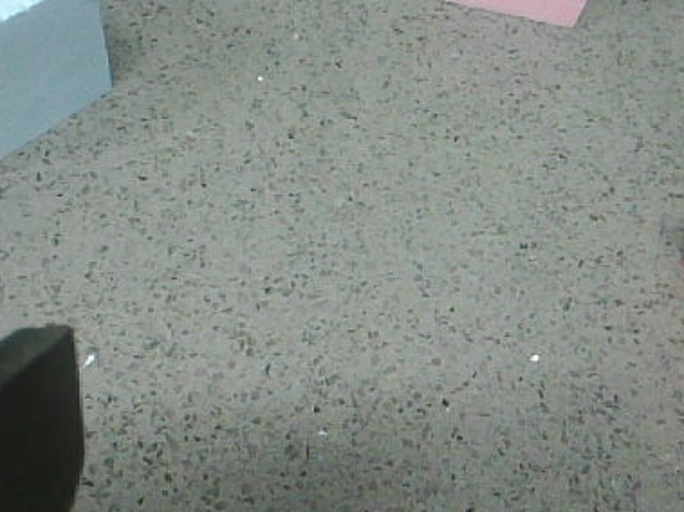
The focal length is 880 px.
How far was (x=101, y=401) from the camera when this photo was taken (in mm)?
277

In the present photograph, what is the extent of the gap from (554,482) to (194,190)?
0.154 metres

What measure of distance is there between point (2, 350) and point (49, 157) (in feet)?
0.772

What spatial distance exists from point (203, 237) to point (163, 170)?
0.099 feet

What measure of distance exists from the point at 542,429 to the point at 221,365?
104 millimetres

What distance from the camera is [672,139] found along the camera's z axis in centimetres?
34.7

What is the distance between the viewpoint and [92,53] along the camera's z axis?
30.2cm

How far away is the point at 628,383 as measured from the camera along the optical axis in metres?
0.298

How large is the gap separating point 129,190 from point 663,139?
0.678 feet

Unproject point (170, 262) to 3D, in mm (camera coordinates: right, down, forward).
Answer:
(-57, 2, 300)

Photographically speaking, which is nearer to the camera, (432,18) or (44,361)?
(44,361)

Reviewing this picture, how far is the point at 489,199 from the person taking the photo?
0.325 m

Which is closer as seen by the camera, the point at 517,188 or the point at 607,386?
the point at 607,386

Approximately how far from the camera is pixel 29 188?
12.06 inches

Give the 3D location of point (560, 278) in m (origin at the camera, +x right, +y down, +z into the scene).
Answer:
(0.078, 0.008, 0.313)

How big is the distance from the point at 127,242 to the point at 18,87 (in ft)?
0.198

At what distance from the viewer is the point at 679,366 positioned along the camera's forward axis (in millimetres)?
303

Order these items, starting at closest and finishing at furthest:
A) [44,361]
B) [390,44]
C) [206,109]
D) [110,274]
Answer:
1. [44,361]
2. [110,274]
3. [206,109]
4. [390,44]

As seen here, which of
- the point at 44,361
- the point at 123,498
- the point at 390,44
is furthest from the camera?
the point at 390,44

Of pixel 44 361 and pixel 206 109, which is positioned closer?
pixel 44 361

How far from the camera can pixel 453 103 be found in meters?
0.343

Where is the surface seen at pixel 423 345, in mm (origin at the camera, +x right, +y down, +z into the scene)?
(27, 29, 296)

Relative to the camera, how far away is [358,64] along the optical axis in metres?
0.347
